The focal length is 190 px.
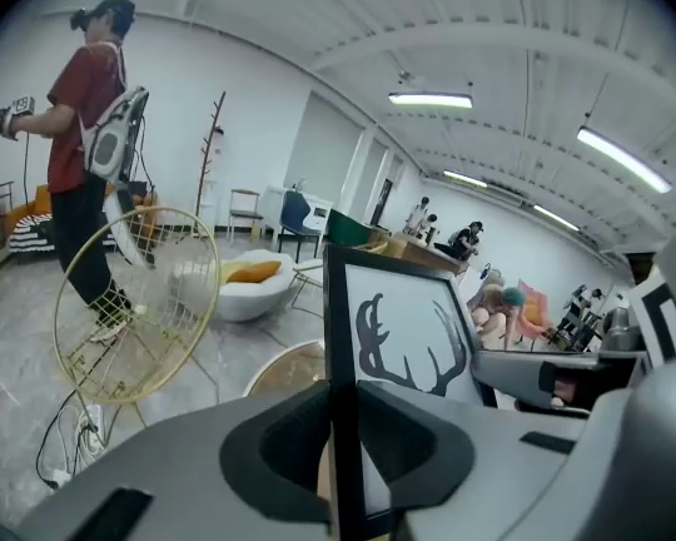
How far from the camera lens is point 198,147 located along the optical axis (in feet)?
6.189

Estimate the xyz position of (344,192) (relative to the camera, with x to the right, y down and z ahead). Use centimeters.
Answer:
(14.6, -171.7, 400.2)

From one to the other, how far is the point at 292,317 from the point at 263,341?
32.1cm

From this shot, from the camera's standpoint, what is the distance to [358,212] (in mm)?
4598

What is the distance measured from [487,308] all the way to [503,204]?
407.6cm

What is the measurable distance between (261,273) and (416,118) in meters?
3.847

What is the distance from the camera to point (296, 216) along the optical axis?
2.294 meters

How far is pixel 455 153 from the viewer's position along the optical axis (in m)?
3.356

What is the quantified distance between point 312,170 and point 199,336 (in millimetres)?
3523

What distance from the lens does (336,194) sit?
3.906 m

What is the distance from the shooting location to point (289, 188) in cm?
310.5

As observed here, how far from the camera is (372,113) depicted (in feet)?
10.145

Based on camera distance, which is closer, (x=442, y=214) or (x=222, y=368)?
(x=222, y=368)

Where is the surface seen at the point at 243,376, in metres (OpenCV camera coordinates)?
(-0.476, 0.521, 0.803)

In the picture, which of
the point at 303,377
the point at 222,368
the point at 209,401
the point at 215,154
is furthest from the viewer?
the point at 215,154

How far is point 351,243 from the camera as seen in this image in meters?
3.873

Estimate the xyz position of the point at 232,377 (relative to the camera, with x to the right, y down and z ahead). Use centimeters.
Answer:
(-52.6, 51.9, 77.7)

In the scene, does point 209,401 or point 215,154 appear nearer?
point 209,401

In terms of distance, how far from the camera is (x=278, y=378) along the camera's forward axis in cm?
42.9

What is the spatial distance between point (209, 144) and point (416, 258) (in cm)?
238.2

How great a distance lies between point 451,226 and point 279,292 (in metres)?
5.360

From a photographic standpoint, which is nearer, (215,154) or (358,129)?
(215,154)

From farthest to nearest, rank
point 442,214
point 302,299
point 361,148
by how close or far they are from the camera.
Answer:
point 442,214
point 361,148
point 302,299
